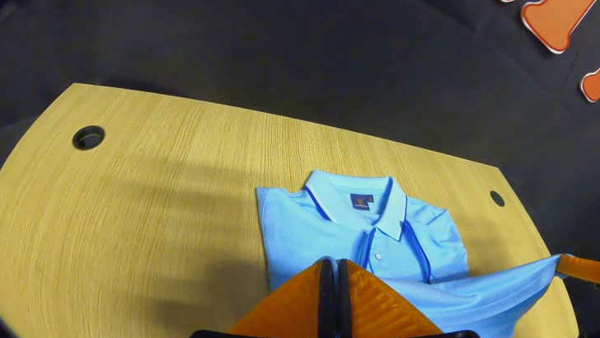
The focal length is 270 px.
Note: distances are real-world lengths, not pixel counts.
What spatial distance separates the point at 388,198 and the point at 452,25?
1.059 feet

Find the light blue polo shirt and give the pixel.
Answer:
(378, 234)

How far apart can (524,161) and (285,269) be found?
0.635 m

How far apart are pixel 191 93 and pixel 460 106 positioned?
1.621 feet

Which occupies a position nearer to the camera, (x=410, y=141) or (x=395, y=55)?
(x=395, y=55)

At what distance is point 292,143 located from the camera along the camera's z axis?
441 millimetres

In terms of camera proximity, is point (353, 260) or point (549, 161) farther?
point (549, 161)

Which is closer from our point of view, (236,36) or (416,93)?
(236,36)

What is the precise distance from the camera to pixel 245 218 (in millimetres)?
312

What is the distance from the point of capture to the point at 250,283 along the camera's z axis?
0.252m

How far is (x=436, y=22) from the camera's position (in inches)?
11.36

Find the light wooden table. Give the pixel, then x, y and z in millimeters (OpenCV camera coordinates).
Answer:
(139, 234), at (-184, 82, 250)

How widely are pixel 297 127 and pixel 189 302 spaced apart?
36.5 cm

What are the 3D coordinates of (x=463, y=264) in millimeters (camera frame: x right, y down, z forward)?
(249, 172, 328)

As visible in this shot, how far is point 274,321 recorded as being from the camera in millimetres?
87

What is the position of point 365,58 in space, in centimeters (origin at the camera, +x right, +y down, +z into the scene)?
(9.4, -18.9, 35.6)

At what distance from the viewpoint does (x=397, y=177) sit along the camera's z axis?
1.509ft

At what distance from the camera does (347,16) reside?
299 millimetres

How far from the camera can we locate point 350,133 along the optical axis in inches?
20.01
